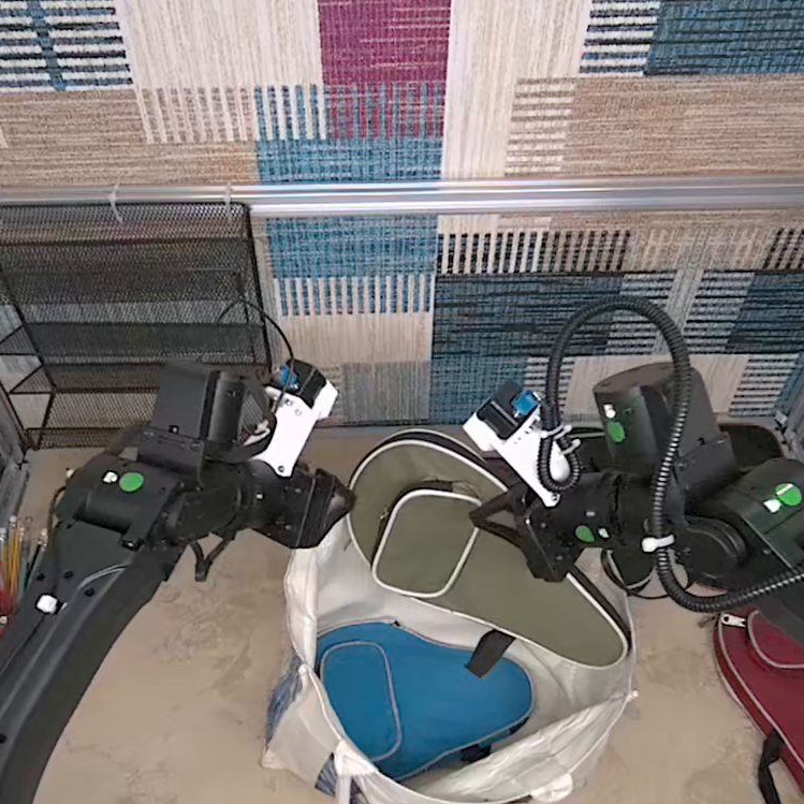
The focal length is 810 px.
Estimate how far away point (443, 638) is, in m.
0.967
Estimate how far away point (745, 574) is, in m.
0.489
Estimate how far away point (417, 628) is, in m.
0.971
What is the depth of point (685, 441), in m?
0.499
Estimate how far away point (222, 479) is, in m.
0.619
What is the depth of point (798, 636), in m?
0.484
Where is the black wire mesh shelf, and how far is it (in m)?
(62, 287), 1.075 m
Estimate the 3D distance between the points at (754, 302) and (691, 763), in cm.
62.6
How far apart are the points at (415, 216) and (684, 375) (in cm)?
59.2
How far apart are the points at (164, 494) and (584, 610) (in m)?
0.363
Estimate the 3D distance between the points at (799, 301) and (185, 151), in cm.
82.5
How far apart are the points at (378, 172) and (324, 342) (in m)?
0.263
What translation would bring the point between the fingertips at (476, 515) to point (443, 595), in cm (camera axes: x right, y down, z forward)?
-2.2, 7.6, 6.7
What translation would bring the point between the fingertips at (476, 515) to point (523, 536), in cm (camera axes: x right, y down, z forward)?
2.2, 1.4, -10.3
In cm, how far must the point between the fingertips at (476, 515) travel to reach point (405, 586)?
11.0
